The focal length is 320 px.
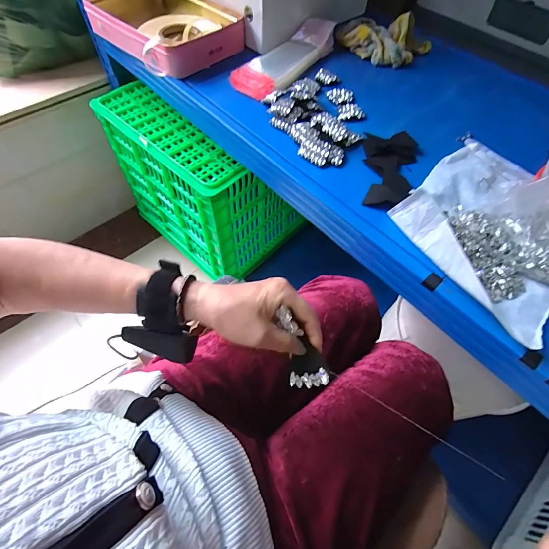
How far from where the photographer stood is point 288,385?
41.6 centimetres

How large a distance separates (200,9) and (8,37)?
450mm

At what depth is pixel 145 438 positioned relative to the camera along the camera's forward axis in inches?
10.13

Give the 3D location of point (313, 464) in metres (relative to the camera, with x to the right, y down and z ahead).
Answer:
(0.043, 0.211, 0.352)

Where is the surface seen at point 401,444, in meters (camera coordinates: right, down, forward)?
(0.146, 0.196, 0.365)

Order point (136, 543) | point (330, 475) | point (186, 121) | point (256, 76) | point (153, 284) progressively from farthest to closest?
point (186, 121), point (256, 76), point (330, 475), point (153, 284), point (136, 543)

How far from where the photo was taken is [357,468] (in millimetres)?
351

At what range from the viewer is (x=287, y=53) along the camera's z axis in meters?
0.647

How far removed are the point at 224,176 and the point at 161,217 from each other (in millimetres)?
417

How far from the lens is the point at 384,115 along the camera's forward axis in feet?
1.926

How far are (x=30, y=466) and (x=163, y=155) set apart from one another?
2.092 feet

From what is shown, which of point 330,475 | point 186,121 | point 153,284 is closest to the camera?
point 153,284

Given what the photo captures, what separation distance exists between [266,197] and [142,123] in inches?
13.30

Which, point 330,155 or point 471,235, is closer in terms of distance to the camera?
point 471,235

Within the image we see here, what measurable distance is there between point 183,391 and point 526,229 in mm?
477

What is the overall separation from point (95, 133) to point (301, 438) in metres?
0.962

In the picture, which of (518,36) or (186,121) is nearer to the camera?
(186,121)

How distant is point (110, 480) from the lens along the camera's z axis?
0.616 feet

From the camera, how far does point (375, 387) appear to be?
40.7 centimetres

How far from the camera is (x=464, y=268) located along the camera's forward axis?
14.89 inches

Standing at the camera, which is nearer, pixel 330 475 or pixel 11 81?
pixel 330 475

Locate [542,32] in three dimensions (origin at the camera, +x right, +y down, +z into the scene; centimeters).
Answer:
(81.8, -73.8, 96.8)

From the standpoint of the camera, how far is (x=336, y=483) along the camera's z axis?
341 millimetres
